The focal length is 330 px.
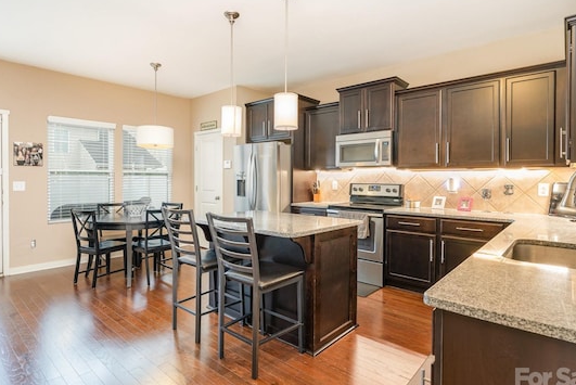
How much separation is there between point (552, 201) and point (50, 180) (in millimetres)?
6121

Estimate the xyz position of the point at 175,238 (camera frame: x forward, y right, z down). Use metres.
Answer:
(2.76, -0.96, 0.39)

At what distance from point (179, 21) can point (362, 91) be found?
2.27m

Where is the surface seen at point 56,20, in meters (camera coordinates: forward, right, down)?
(3.14, -2.23, -1.66)

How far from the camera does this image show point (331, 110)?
4723mm

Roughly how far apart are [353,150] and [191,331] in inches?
114

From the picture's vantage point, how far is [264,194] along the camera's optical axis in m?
4.75

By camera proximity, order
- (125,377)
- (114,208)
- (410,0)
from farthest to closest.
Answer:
(114,208) → (410,0) → (125,377)

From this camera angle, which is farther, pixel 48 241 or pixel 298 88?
pixel 298 88

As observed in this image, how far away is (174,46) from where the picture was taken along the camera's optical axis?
3.78 m

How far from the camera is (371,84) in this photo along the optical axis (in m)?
4.10

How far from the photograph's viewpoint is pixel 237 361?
2251 mm

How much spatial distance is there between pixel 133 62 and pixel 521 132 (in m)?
4.54

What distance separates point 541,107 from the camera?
317cm

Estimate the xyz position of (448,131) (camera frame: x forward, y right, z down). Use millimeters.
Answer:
(3681, 1771, -668)

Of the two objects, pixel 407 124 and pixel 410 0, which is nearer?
pixel 410 0

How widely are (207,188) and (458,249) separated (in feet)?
13.4

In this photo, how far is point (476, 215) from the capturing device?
11.0ft

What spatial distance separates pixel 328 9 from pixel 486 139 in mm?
2081

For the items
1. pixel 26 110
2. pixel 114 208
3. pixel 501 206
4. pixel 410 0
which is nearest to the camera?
pixel 410 0

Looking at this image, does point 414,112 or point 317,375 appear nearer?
point 317,375

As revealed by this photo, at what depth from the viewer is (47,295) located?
3443 millimetres

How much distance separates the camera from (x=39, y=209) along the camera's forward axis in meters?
4.45
